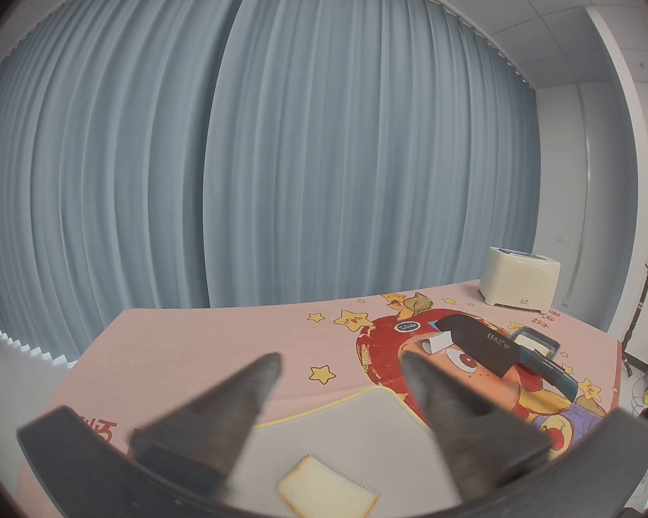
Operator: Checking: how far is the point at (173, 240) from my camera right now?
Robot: About 76.9 centimetres
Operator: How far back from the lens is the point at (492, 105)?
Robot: About 105.8 centimetres
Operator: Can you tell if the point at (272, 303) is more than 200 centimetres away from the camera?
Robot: No
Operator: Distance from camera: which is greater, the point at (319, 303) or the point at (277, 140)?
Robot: The point at (277, 140)
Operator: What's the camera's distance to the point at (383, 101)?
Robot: About 85.1 centimetres
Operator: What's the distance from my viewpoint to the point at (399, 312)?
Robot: About 45.6 centimetres
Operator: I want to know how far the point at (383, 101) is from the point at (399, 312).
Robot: About 104.1 centimetres
